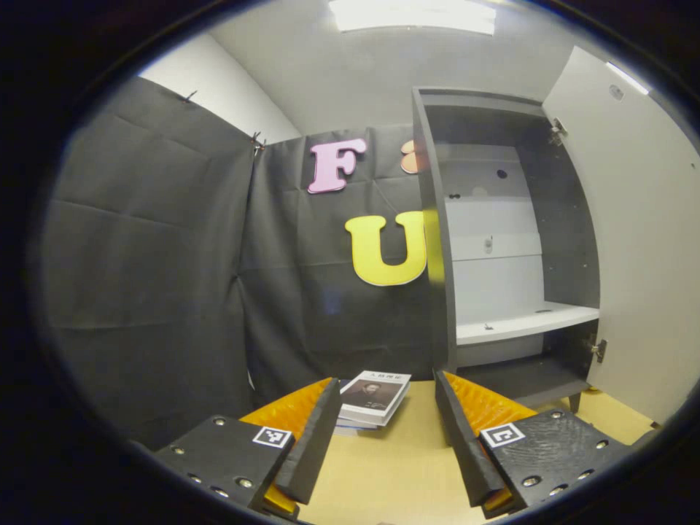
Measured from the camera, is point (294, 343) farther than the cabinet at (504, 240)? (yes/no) Yes.
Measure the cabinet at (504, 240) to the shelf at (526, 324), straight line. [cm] 36 centimeters.
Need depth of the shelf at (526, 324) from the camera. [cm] 33 centimeters.
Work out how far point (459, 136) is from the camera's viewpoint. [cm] 60 centimeters.
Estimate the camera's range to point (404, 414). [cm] 54 centimeters.
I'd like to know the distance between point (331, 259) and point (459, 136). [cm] 71 centimeters.
